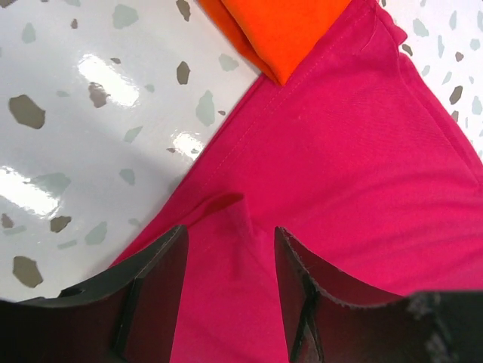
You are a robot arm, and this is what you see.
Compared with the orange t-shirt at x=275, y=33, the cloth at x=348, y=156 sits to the right in the photo.
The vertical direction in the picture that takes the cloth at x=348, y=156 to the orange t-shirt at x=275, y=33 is up.
